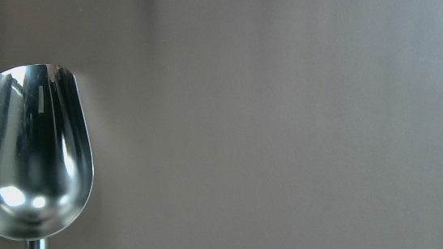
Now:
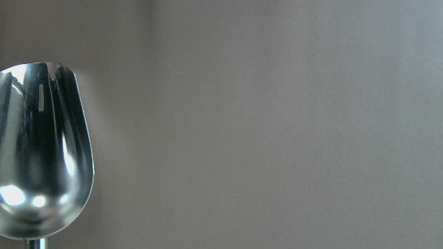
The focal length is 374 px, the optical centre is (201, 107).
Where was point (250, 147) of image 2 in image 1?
[249, 147]
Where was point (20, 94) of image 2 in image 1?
[20, 96]
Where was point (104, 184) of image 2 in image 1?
[103, 185]
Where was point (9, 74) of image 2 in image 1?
[9, 75]
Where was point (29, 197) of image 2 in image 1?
[29, 198]
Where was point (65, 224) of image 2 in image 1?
[64, 225]
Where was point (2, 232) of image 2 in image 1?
[2, 233]
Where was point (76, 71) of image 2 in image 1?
[75, 73]
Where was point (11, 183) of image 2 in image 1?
[11, 184]
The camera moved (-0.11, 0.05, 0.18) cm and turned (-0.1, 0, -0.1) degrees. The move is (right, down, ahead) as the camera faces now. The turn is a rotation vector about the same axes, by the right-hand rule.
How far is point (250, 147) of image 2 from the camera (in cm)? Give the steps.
In image 1: (249, 147)
Lens distortion: small
Without the rotation = (249, 147) rotated by (0.1, 0, 0.1) degrees = (249, 146)
Disparity in x = 249 - 250 = -1 px, too small to triangulate
Depth by eye ≈ 36.7 cm
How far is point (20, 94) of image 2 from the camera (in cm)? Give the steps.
In image 1: (20, 96)
Lens distortion: small
Without the rotation = (20, 96) rotated by (0.1, 0, 0.1) degrees = (20, 95)
Disparity in y = 95 - 94 = 1 px, too small to triangulate
Depth by eye ≈ 32.4 cm
